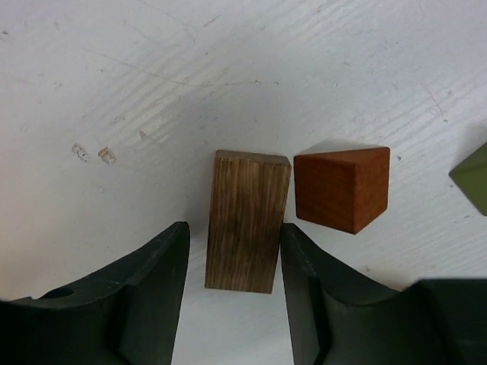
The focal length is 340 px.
> Which is closest to the camera between the dark red block located at (343, 188) and point (486, 257)?
the dark red block located at (343, 188)
> From this vantage point, how far off is the dark brown oblong block located at (246, 220)?
13.2 cm
> In terms of depth, which comes first from the camera: point (375, 137) or point (316, 247)?
point (316, 247)
